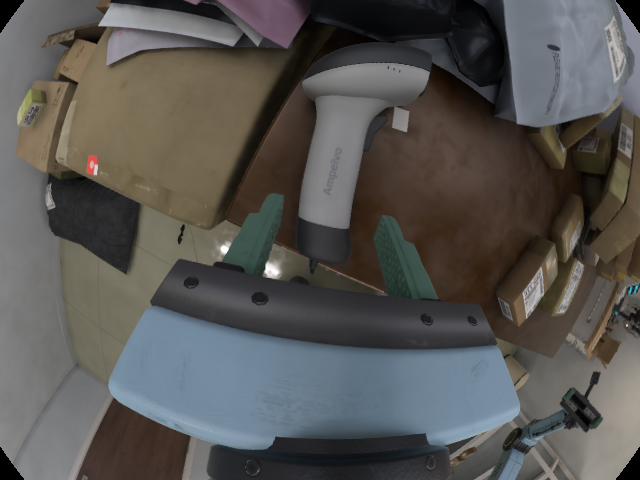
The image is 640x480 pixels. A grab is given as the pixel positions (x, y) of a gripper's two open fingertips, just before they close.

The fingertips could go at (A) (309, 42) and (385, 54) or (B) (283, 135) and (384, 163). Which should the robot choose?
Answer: B

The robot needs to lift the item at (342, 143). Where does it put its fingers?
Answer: [[294, 147], [374, 159]]

